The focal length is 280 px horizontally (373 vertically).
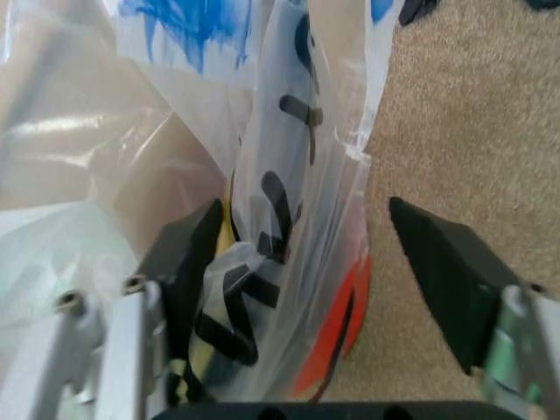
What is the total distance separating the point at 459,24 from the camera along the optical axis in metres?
0.34

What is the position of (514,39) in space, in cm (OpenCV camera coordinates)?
(26.4, -14.3, 31.2)

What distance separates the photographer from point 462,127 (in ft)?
1.04

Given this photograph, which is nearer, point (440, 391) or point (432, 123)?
point (440, 391)

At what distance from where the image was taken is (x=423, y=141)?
0.34 metres

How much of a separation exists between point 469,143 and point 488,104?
38 millimetres

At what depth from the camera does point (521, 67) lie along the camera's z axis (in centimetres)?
30.4

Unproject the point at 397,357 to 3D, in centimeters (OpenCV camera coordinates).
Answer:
(12.2, 11.1, 28.6)

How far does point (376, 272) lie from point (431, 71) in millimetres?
199

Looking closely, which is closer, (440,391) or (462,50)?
(440,391)

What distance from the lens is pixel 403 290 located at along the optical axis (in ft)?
0.98

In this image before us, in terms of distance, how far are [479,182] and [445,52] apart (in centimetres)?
13.0

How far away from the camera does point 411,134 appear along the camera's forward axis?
34.2 cm

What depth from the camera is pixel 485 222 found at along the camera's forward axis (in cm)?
28.8

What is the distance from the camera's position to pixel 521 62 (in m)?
0.30

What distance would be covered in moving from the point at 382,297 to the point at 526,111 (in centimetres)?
20.8

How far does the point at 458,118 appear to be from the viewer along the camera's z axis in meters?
0.32

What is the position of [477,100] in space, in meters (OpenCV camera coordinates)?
(0.225, -0.094, 0.317)

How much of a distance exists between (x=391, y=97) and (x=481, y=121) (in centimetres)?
10.1

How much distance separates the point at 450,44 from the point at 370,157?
139 mm
